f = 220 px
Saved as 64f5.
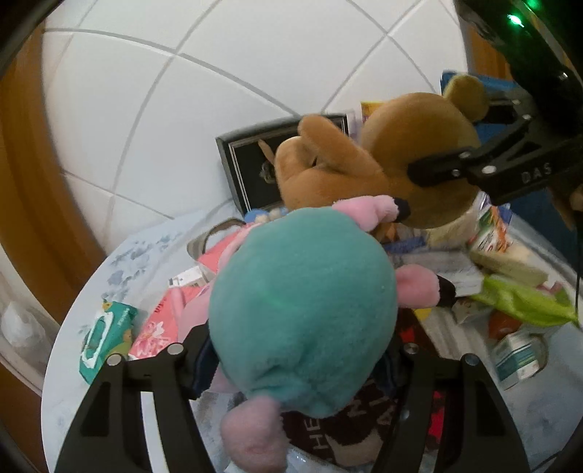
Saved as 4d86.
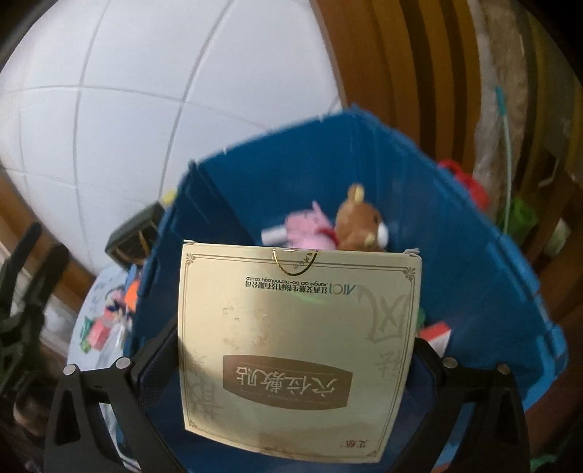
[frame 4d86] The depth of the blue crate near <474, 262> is 7 inches.
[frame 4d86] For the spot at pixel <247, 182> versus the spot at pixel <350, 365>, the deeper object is the spot at pixel <247, 182>.
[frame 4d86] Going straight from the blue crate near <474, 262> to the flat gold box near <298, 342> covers 8 inches.
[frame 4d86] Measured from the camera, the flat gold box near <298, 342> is 3 inches away.
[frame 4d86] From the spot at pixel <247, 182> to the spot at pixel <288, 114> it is 11 inches.
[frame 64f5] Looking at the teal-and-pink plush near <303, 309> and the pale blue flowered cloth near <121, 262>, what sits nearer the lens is the teal-and-pink plush.
